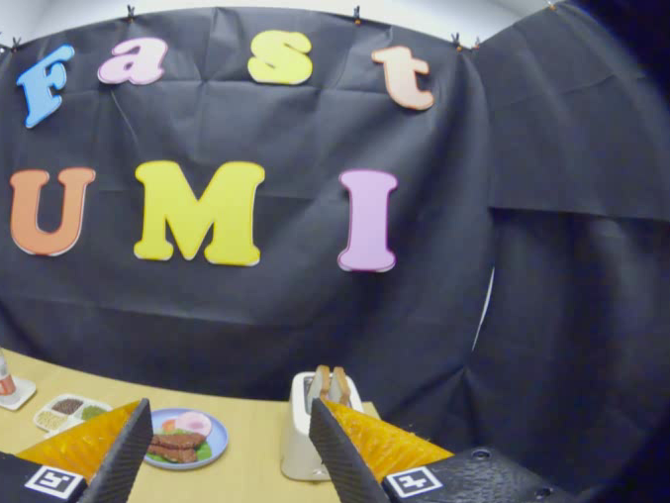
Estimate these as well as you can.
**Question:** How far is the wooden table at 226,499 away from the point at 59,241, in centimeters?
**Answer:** 86.4cm

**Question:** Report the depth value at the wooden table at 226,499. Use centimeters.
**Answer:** 33.9cm

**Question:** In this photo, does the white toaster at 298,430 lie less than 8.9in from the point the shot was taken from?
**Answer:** no

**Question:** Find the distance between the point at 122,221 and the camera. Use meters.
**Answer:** 0.699m

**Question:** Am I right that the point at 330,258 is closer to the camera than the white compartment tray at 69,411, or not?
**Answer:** no

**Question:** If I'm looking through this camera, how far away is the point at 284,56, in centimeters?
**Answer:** 79.5cm

